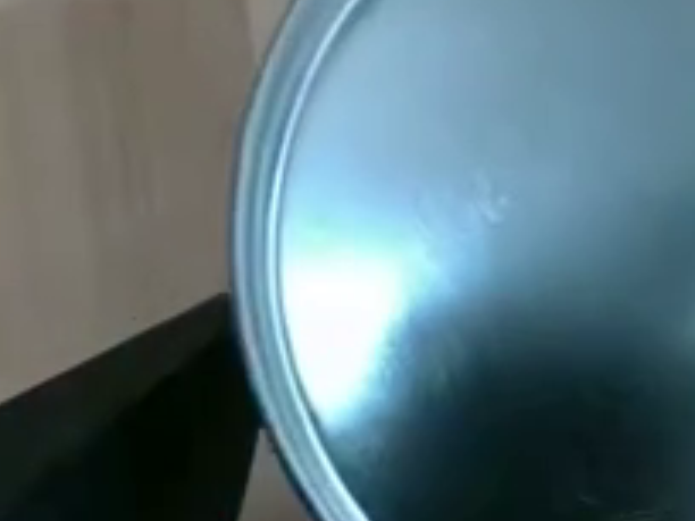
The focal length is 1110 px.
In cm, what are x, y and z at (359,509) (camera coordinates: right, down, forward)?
(0.1, 1.6, 7.7)

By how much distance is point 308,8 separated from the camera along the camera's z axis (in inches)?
3.14

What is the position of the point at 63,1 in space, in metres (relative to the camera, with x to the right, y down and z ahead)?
(-0.045, -0.042, 0.189)

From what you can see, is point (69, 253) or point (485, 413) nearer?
point (485, 413)

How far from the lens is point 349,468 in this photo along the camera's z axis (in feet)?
0.26

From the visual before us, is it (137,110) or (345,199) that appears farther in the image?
(137,110)

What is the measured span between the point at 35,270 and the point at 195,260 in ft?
0.08

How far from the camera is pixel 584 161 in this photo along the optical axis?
8.0 cm

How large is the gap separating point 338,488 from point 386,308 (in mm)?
13

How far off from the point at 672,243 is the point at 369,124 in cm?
2.4

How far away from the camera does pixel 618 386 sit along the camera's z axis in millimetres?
78

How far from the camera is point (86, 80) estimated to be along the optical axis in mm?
185

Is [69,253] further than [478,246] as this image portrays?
Yes

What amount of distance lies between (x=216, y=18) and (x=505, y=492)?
4.91 inches

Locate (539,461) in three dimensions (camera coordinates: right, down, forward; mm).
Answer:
(14, 14, 78)

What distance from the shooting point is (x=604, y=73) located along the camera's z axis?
8.0 cm

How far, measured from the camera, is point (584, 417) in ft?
0.26

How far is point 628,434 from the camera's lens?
0.08m

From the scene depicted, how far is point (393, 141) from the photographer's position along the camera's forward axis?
8.1 centimetres
